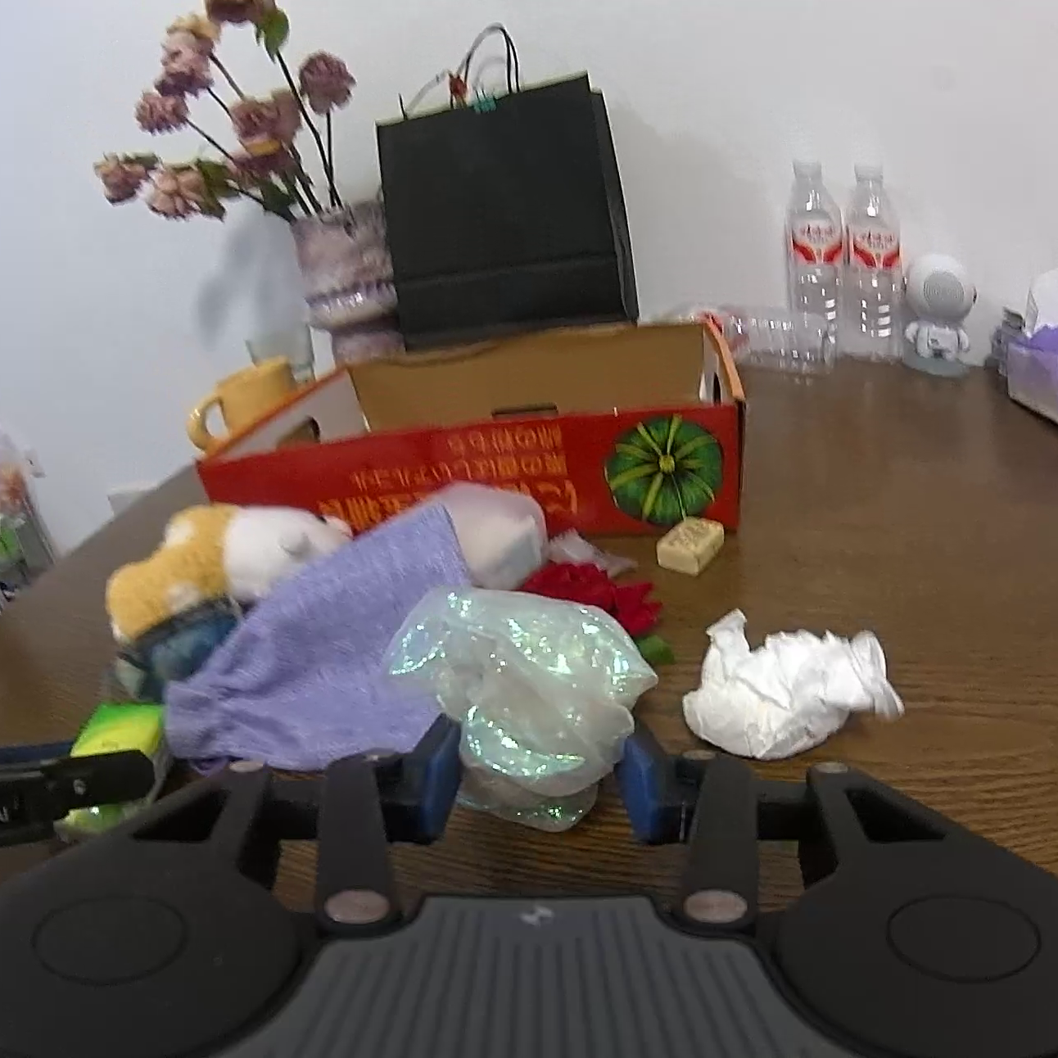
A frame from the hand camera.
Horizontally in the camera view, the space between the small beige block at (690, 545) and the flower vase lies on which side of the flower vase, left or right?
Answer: Right
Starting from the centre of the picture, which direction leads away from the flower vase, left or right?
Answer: Right
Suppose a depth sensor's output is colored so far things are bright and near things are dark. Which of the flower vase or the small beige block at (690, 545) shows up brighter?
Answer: The flower vase
